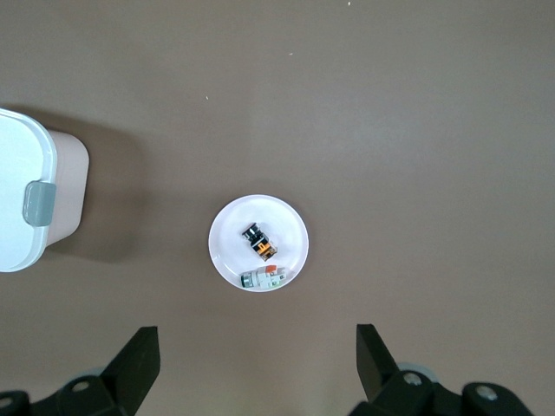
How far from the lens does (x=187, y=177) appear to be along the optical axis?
2.040 ft

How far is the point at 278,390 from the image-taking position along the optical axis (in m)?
0.679

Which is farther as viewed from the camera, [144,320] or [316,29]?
[144,320]

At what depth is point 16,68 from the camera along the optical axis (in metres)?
0.601

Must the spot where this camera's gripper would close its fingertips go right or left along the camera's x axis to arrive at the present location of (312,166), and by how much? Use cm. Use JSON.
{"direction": "right", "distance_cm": 7.1}

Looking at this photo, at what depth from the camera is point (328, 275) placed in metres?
0.641

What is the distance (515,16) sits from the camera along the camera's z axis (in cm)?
56.5

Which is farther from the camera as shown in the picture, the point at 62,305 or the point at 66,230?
the point at 62,305

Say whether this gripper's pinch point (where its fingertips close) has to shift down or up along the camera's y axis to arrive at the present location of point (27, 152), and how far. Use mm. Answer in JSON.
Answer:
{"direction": "up", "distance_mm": 140}

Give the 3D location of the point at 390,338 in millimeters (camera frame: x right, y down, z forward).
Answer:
(218, 254, 655)

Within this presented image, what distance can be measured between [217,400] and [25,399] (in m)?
0.678

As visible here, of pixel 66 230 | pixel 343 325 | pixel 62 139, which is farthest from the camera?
pixel 343 325

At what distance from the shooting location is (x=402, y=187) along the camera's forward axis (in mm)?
613

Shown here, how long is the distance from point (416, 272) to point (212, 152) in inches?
17.53

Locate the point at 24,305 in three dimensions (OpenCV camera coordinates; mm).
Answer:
(-511, 193, 666)

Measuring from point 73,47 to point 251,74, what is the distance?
32.2 centimetres

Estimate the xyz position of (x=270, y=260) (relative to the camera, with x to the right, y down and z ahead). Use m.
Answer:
(-0.018, 0.096, 0.634)

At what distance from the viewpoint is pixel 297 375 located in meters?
0.673

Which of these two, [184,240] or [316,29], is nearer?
[316,29]

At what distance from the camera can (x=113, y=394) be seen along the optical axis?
11.1 cm

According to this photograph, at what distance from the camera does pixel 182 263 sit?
2.118 ft

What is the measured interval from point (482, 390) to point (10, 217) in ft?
1.939

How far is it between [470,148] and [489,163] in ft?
0.147

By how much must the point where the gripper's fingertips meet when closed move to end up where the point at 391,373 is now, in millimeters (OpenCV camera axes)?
(49, -4, -51)

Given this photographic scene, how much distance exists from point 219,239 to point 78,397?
1.749 ft

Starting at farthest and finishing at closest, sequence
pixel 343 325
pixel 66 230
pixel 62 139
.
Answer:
pixel 343 325
pixel 66 230
pixel 62 139

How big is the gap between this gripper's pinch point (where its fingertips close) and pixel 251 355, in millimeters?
559
